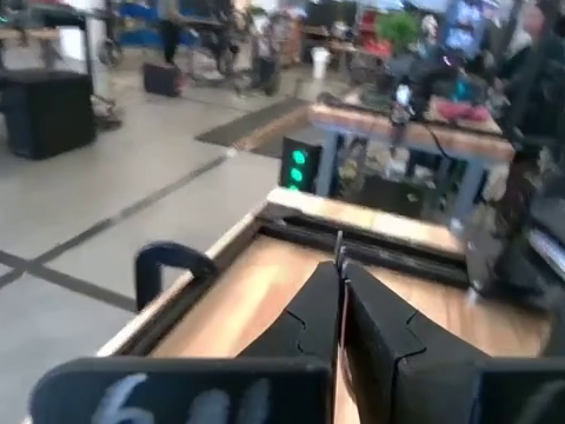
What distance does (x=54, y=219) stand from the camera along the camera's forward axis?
2.223m

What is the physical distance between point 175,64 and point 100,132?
6.236ft

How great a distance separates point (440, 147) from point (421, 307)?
1.066 m

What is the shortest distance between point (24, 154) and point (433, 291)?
320.3 cm

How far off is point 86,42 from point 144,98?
1290mm

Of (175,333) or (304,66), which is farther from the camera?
(304,66)

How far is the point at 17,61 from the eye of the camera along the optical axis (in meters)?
3.055

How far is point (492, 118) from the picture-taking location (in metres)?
1.619

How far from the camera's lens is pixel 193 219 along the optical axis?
2380 millimetres

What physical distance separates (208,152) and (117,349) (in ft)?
10.546

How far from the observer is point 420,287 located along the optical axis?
0.498 metres

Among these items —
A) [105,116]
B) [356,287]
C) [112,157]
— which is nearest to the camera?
[356,287]

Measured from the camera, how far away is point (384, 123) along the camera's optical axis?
144.2 centimetres

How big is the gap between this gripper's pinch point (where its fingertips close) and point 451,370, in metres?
0.066

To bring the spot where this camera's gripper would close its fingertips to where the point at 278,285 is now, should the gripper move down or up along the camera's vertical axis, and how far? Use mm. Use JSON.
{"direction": "down", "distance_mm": 72}

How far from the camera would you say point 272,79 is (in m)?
5.501

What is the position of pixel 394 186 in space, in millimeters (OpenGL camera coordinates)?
(734, 165, -2447)

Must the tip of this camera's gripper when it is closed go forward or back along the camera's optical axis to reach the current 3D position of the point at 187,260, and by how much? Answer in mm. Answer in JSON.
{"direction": "forward", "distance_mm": 340}

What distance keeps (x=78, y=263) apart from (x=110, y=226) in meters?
0.364

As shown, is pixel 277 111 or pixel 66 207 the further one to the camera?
pixel 277 111

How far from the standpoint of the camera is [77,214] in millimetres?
2301

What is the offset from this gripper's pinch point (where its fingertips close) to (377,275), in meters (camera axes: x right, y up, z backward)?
(0.114, -0.067, -0.410)

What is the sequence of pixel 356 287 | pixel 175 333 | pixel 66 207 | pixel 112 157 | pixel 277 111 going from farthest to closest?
pixel 277 111 > pixel 112 157 > pixel 66 207 > pixel 175 333 > pixel 356 287

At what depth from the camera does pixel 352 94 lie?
1.845 metres

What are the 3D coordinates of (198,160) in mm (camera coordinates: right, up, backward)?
(-701, 429, -3257)

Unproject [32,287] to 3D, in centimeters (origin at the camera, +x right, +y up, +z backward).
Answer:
(-108.4, -33.0, -171.2)
